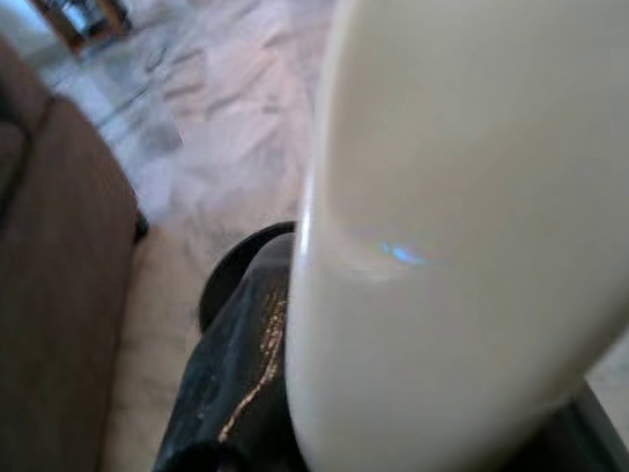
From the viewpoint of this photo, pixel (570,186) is 5 cm away.
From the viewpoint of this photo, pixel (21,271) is 84 cm away.
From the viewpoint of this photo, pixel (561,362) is 6 cm away.
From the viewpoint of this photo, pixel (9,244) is 84 cm away.
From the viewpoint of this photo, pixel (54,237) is 93 cm away.
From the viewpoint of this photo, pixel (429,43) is 6 cm away.
